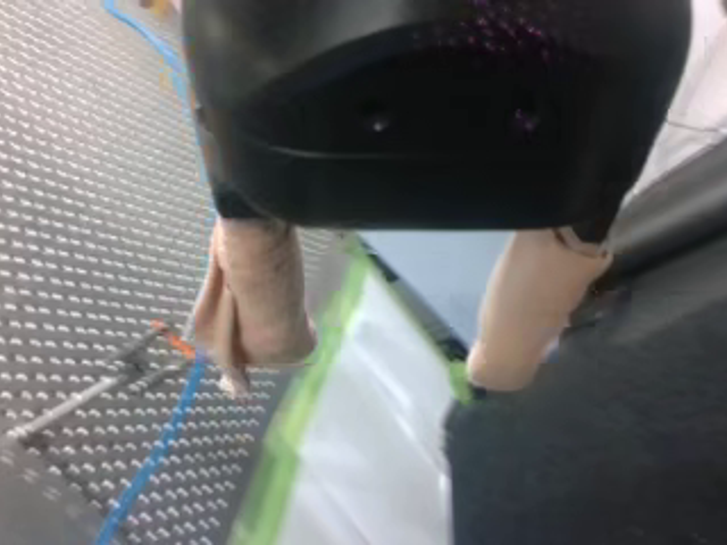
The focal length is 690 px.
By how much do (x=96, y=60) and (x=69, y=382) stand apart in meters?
0.389

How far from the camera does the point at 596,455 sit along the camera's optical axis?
2.969ft

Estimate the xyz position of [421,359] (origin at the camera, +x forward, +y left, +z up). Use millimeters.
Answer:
(1092, -92, -139)

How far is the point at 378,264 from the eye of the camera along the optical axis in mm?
1110

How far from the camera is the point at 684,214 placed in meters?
1.359

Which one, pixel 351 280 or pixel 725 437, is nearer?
pixel 725 437

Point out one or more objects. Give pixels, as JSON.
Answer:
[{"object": "thin post", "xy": [82, 393]}]

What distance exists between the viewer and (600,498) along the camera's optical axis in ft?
2.869

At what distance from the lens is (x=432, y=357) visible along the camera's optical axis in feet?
3.724

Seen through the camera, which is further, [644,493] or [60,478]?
[644,493]

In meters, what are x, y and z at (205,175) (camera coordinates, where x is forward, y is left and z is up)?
(0.825, 0.188, 0.115)

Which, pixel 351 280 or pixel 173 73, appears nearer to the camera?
pixel 173 73

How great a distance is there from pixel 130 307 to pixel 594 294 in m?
1.118

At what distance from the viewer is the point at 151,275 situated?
2.190 feet

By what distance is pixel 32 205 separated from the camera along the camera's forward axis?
58.9cm

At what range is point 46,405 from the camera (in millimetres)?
511

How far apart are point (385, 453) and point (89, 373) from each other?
42.9 centimetres

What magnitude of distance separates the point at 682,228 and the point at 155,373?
3.971 feet
